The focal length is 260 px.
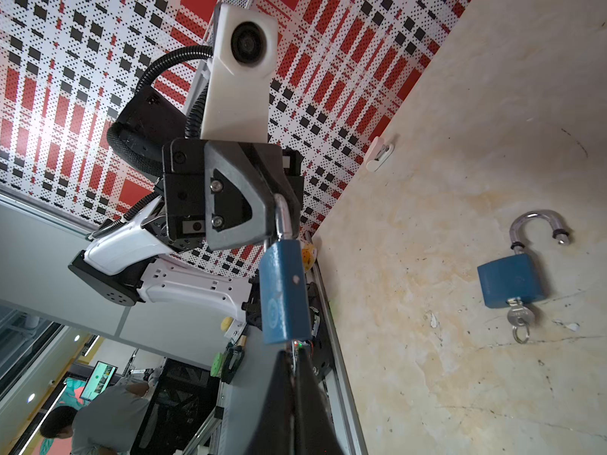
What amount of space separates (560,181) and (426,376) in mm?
227

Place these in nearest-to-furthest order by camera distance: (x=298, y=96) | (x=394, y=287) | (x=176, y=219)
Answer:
(x=176, y=219) → (x=394, y=287) → (x=298, y=96)

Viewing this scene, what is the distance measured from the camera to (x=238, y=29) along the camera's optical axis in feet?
0.472

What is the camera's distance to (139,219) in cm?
32.4

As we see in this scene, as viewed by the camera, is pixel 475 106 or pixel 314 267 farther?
pixel 314 267

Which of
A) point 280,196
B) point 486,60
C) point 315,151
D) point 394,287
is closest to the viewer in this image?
point 280,196

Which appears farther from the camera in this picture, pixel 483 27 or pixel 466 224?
pixel 483 27

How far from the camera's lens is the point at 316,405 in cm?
6.9

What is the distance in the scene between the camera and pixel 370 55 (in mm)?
606

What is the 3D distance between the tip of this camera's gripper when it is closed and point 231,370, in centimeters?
81.9

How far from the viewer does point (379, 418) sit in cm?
32.0

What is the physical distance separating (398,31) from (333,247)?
490 mm

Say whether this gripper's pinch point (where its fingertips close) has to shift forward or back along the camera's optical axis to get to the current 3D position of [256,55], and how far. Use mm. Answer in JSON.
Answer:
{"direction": "forward", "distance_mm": 58}

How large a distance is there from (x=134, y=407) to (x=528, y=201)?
8.728 ft

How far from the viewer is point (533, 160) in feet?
0.954

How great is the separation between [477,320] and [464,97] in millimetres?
335

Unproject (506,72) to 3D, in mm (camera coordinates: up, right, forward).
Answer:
(204, 284, 373)

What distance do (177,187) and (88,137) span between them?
65.6cm

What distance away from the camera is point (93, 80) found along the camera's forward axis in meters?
0.553

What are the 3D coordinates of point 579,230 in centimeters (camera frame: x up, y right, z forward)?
(-0.2, 23.6, 23.4)

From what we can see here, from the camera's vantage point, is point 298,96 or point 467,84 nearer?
point 467,84

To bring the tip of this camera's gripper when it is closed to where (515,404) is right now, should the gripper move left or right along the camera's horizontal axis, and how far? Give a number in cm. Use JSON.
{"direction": "right", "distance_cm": 17.9}

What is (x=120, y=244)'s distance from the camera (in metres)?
0.354

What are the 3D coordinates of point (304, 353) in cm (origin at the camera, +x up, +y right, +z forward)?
(-4.0, 0.0, 8.8)

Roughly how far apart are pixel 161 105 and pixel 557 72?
0.432m

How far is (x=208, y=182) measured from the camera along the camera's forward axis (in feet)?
0.515

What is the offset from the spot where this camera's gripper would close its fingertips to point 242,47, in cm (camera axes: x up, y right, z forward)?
(15.0, -3.0, 5.5)
